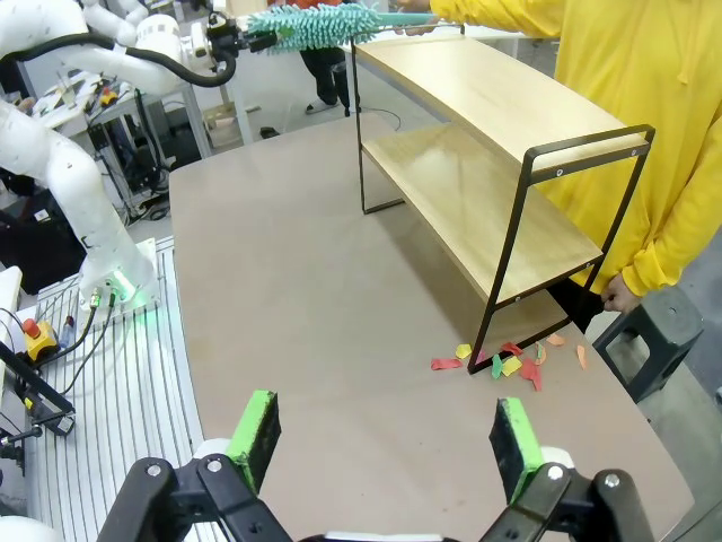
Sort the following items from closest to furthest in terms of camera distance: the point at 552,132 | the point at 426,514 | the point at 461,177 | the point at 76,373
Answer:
the point at 552,132 → the point at 426,514 → the point at 461,177 → the point at 76,373

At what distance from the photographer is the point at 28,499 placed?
53.9cm

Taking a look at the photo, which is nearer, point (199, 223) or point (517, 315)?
point (517, 315)

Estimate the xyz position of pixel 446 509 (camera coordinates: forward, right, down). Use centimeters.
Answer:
(43.4, 11.2, 27.1)

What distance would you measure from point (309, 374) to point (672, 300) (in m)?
0.90

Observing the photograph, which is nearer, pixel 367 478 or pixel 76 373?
pixel 367 478

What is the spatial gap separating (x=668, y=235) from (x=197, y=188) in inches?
40.60

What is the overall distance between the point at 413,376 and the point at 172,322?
19.67 inches

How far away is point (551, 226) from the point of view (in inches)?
18.47

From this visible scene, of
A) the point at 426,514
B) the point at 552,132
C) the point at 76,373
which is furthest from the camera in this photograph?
the point at 76,373

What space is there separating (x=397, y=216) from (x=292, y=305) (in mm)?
265

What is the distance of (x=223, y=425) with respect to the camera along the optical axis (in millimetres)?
569

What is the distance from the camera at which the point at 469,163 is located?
1.919 ft

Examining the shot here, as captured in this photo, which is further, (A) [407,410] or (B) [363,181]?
(B) [363,181]

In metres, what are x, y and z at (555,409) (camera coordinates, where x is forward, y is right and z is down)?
(0.479, 0.266, 0.165)

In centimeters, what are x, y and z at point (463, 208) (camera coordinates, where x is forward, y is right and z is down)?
(52.6, 14.6, -9.9)

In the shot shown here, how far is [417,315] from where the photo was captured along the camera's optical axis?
62.7cm

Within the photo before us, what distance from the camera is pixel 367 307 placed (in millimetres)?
657

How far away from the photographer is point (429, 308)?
0.63m

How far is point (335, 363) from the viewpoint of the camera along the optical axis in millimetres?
604

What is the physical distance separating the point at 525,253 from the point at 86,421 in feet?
2.65

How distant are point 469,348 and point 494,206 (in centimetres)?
20.2

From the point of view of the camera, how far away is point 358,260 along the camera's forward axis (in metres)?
0.73
